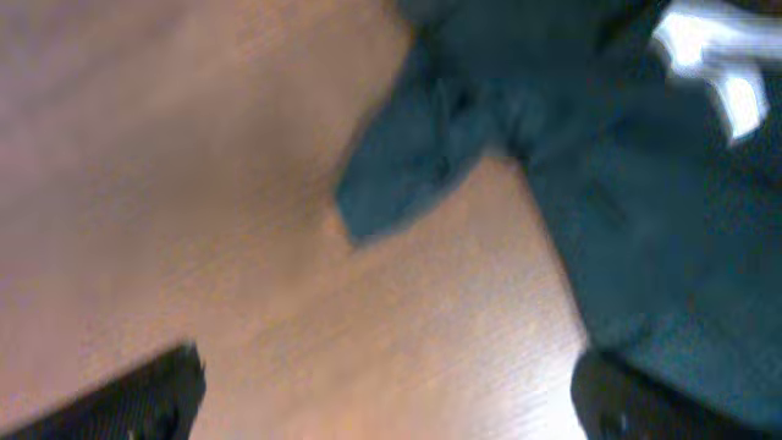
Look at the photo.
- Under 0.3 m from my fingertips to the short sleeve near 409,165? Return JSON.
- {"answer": true}
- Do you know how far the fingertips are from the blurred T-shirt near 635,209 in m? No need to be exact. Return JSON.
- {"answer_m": 0.19}
